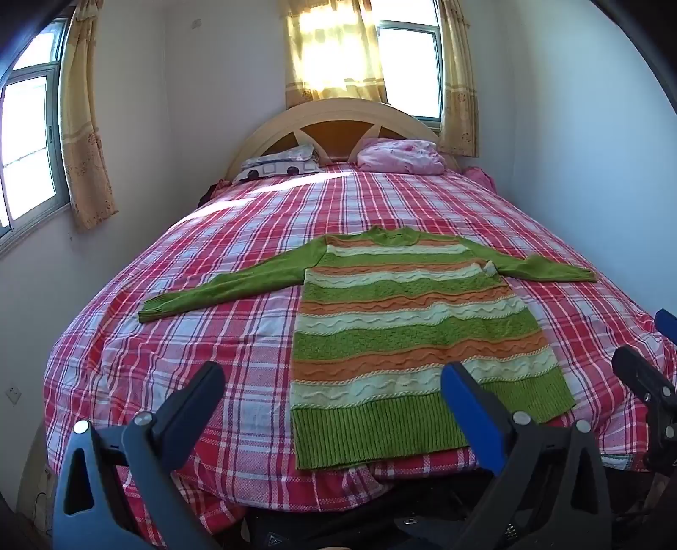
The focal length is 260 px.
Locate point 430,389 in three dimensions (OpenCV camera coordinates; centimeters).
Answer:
(12.3, 12.5, 28.0)

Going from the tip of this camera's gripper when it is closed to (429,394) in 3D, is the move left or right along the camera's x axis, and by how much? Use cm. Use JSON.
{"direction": "right", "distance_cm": 12.0}

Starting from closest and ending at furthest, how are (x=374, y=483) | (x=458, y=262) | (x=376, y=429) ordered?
(x=374, y=483) → (x=376, y=429) → (x=458, y=262)

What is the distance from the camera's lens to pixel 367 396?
0.937ft

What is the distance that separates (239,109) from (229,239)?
164.4 centimetres

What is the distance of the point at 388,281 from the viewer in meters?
0.457

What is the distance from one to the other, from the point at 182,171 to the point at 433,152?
2093 mm

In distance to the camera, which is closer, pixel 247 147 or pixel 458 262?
pixel 458 262

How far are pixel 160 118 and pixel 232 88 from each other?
26.37 inches

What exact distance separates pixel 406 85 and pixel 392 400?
87.76 inches

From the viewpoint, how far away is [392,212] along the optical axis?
0.827 m

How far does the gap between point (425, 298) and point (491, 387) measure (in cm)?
18.7

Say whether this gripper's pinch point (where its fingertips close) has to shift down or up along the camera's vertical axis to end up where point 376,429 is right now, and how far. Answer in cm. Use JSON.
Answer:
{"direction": "down", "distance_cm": 12.4}

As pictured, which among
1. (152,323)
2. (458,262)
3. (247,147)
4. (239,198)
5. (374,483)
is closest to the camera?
(374,483)

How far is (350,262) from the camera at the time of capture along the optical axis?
0.547 metres

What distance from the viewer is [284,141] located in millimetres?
1756

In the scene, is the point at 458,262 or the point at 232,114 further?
the point at 232,114

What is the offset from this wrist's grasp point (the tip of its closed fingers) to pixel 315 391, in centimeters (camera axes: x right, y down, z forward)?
(-1.9, 9.4, 17.3)

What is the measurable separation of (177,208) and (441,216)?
2134mm

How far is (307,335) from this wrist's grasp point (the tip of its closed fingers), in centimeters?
25.1

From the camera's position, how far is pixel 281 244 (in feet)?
2.192

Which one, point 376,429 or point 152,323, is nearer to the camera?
point 376,429

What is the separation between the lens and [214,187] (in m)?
1.881

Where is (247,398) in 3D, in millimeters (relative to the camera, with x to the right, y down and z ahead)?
(-106, 143, 299)

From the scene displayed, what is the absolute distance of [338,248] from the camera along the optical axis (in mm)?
609

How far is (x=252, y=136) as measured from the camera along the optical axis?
5.702 ft

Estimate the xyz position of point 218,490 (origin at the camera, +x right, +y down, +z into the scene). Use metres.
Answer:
(-0.133, 0.240, 0.213)
